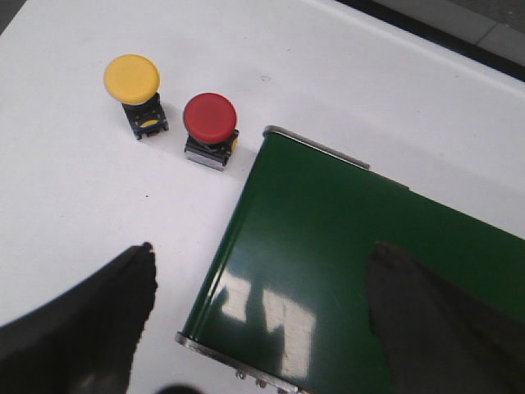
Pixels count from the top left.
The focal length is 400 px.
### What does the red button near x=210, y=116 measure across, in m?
Best guess: 0.037 m.

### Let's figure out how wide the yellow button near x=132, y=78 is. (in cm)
About 3.8 cm, judging by the image.

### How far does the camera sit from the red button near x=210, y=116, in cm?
The red button near x=210, y=116 sits about 28.7 cm away.

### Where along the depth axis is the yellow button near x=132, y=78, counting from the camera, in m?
Maybe 0.288 m.

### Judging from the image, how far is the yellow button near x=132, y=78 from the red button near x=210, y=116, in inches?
It comes to 2.4 in.

